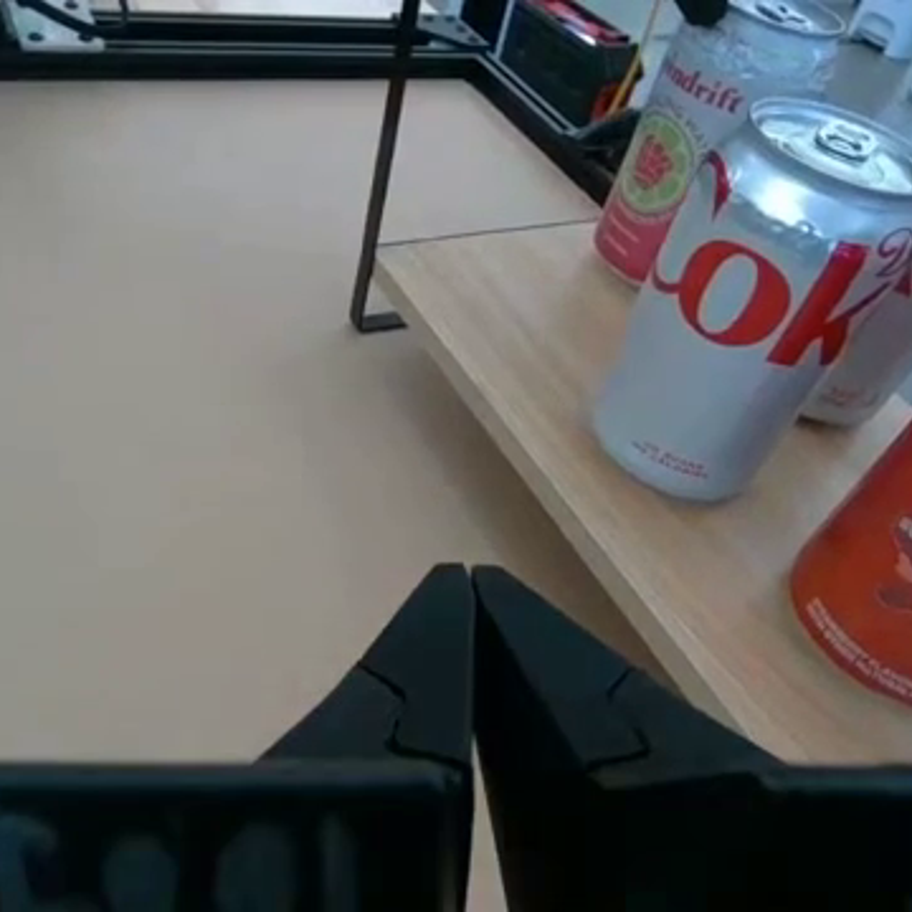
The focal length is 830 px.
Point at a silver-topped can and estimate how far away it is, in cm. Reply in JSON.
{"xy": [784, 254], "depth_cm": 22.4}
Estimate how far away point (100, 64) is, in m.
0.551
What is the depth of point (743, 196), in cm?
22.7
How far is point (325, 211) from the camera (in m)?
0.483
